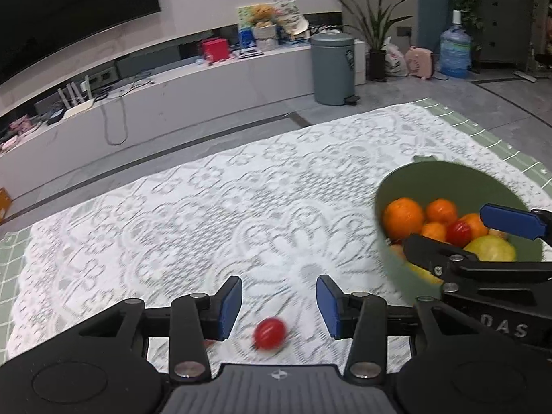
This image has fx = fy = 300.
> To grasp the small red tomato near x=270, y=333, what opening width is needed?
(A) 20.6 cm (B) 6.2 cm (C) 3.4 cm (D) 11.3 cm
C
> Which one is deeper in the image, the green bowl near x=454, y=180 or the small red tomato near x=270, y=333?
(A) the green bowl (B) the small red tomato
A
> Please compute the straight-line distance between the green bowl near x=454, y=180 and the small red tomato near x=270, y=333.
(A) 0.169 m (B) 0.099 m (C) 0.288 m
C
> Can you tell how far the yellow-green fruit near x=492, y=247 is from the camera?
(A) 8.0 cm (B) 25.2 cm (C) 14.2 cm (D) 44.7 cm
B
